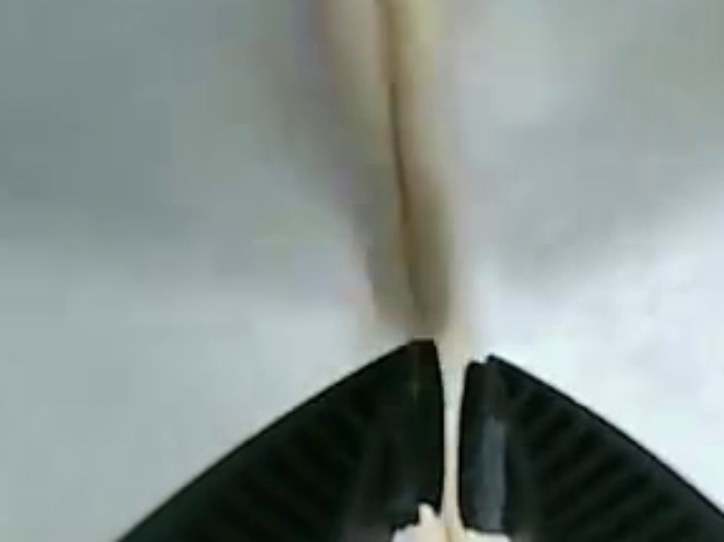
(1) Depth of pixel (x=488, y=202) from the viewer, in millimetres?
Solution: Roughly 126 mm from the viewpoint.
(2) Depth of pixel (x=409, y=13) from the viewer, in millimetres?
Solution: Roughly 117 mm from the viewpoint.
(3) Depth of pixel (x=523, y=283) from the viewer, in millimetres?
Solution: Roughly 131 mm from the viewpoint.
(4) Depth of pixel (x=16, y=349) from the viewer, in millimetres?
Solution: Roughly 143 mm from the viewpoint.
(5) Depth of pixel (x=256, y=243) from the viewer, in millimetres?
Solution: Roughly 132 mm from the viewpoint.
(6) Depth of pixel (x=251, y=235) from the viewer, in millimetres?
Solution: Roughly 132 mm from the viewpoint.
